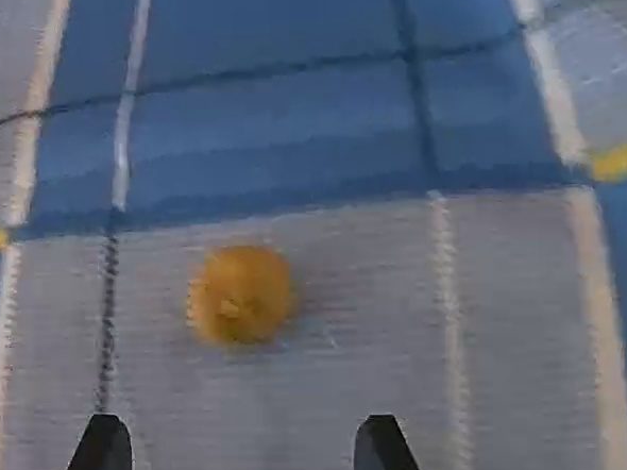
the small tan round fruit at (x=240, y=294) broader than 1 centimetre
yep
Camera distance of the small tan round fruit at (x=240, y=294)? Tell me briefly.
The camera sees the small tan round fruit at (x=240, y=294) at a depth of 15.3 centimetres.
